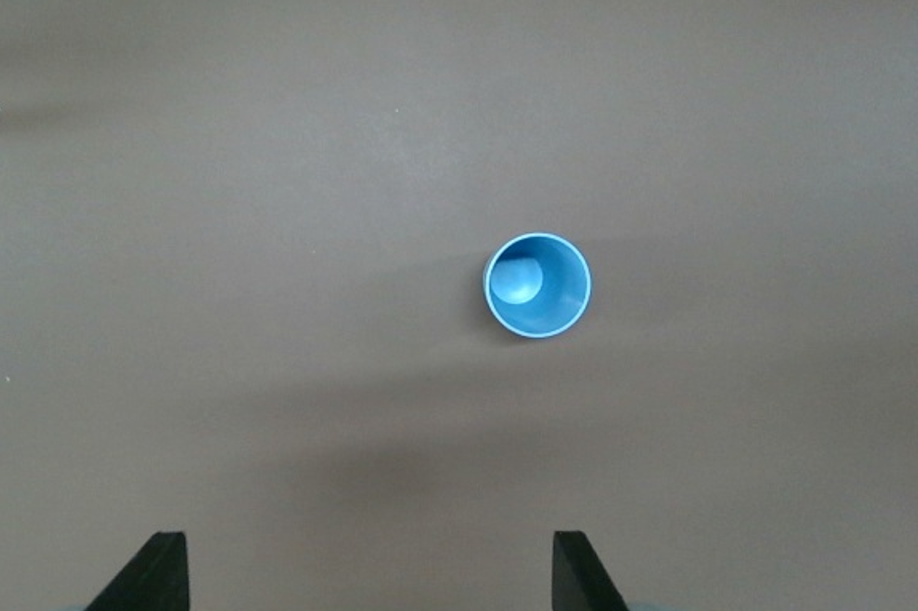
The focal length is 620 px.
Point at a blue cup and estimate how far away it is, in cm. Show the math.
Position in the image: (536, 275)
Endpoints: (500, 321), (575, 247)
Apparent span = √((575 − 500)² + (321 − 247)²) = 105 px
True span ≈ 8.9 cm
Depth = focal length × true span / apparent span = 620 × 8.9 / 105 = 52.6 cm
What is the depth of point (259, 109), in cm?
54.5
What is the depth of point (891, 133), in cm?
54.6
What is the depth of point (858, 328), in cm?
57.1
